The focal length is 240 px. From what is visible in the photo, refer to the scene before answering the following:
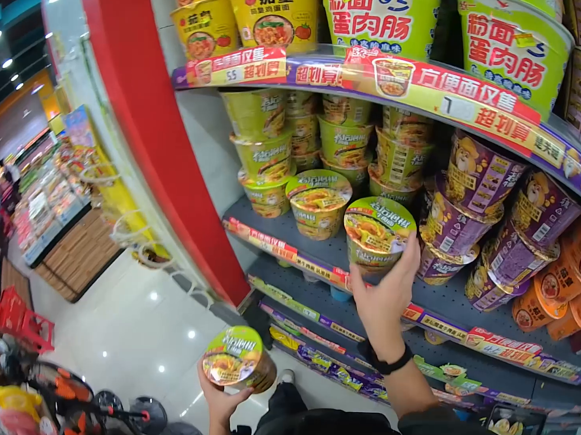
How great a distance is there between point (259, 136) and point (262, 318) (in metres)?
1.014

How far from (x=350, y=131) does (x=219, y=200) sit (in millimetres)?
361

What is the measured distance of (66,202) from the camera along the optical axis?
1490 mm

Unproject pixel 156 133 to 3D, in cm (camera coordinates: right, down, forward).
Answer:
(-25.4, -16.2, 39.3)

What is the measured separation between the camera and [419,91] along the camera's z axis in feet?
0.573

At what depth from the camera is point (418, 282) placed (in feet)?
1.405

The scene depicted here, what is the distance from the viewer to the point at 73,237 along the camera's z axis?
146.7 cm

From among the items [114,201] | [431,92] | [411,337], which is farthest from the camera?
[114,201]

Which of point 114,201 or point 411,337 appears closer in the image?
point 411,337

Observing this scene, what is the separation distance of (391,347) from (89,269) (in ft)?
8.734

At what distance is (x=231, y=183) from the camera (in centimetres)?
60.7

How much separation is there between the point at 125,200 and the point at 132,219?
10.4cm

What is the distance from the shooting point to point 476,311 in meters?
0.362

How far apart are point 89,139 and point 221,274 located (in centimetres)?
61.1

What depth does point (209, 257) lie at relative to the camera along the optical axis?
0.629m

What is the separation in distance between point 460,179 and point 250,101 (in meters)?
0.354

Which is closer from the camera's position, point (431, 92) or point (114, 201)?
point (431, 92)

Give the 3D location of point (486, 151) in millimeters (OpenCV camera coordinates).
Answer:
(237, -81, 212)

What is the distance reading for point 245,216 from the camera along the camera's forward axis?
0.616m

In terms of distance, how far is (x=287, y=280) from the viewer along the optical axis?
772mm

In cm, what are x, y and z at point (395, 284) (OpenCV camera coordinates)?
(16.2, 10.3, 34.0)

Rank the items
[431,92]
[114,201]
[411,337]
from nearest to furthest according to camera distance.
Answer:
[431,92] < [411,337] < [114,201]
